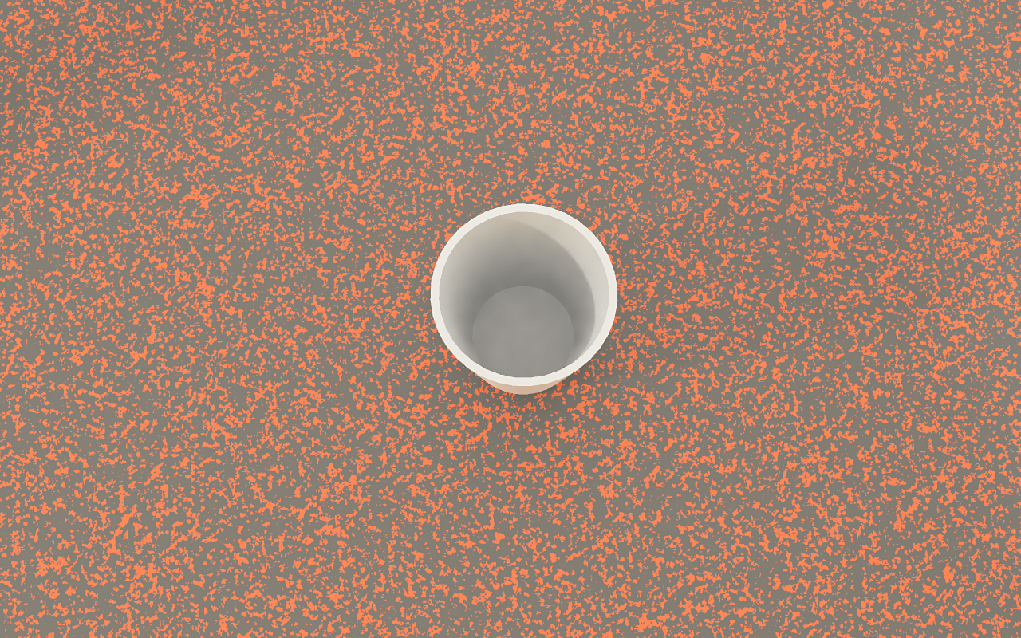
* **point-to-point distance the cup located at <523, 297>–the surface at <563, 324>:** 0.02m
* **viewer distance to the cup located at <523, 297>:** 0.66m
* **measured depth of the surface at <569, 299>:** 0.65m
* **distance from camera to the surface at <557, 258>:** 0.63m
